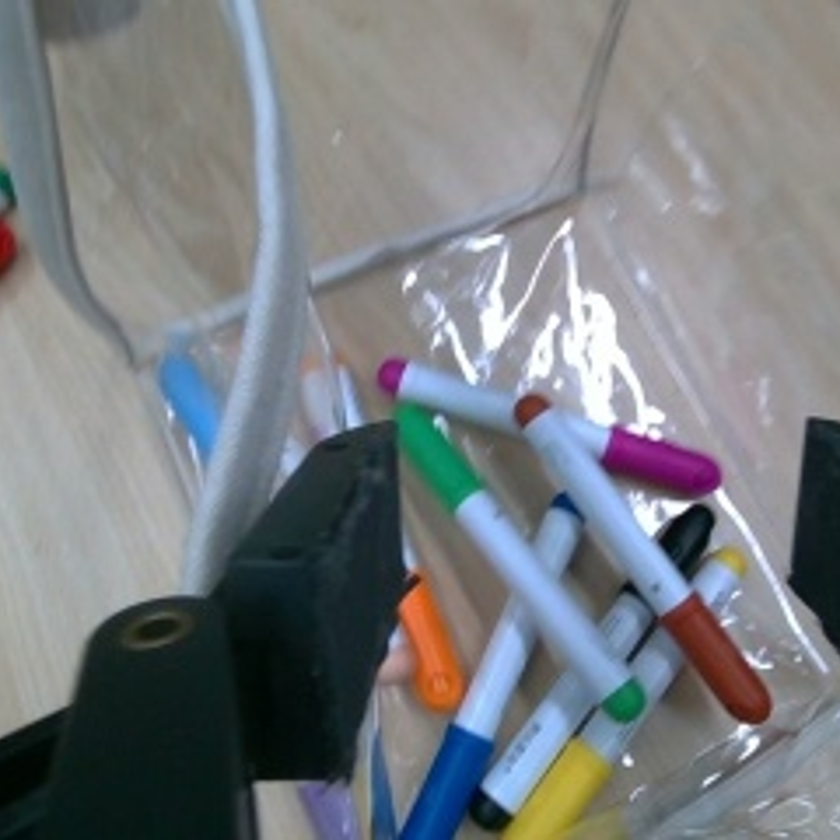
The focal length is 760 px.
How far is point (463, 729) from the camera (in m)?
0.245
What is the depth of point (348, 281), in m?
0.306
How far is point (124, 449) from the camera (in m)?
0.272
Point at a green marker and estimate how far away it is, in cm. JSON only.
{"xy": [568, 631], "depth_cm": 25.3}
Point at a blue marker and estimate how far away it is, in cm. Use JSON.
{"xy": [467, 750], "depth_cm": 24.3}
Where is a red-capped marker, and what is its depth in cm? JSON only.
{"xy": [687, 621], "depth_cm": 25.3}
